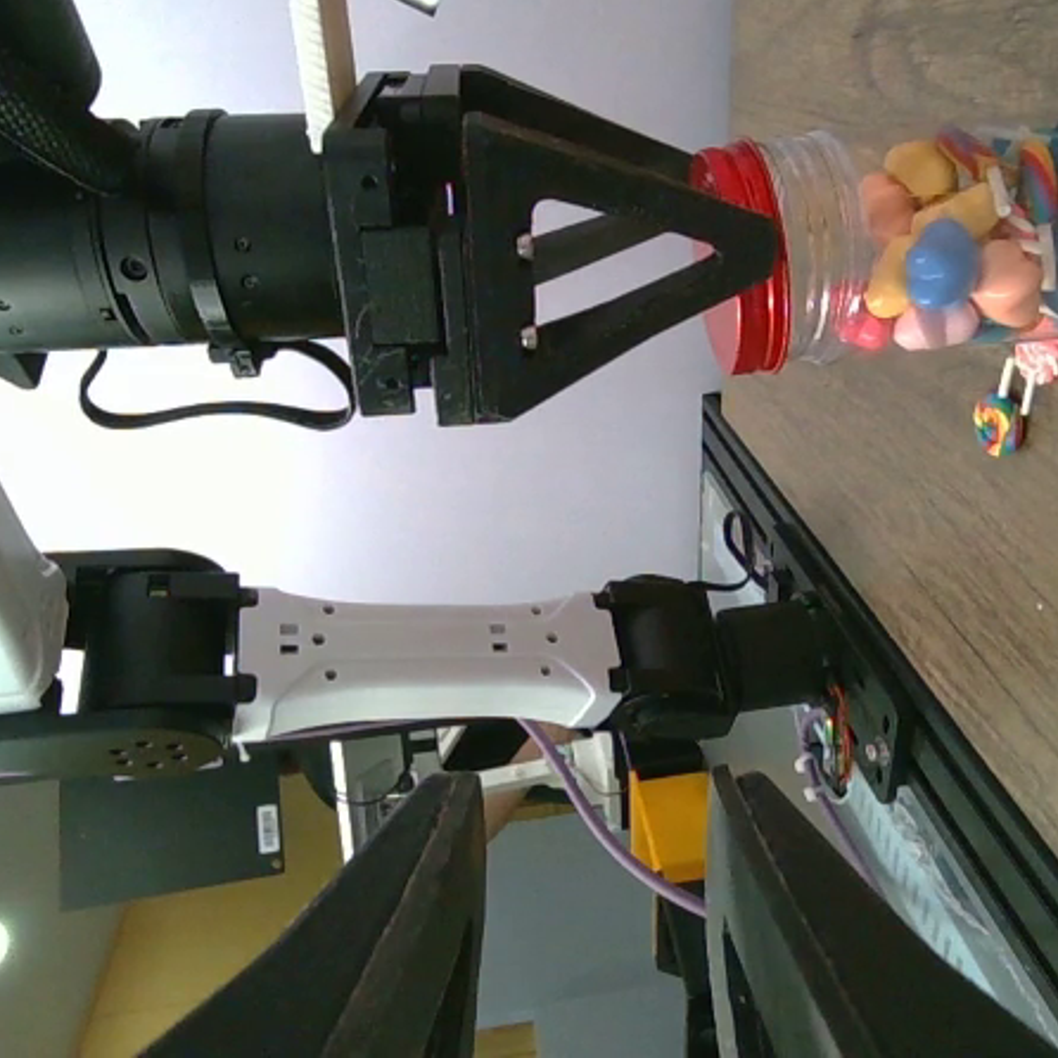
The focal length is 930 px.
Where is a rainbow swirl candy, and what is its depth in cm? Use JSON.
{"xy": [997, 423], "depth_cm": 35.2}
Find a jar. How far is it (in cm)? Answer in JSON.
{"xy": [959, 233], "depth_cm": 24.0}
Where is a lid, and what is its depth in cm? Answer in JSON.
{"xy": [750, 323], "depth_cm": 24.1}
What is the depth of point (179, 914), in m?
3.769
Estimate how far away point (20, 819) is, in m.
3.255
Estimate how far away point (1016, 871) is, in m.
0.381
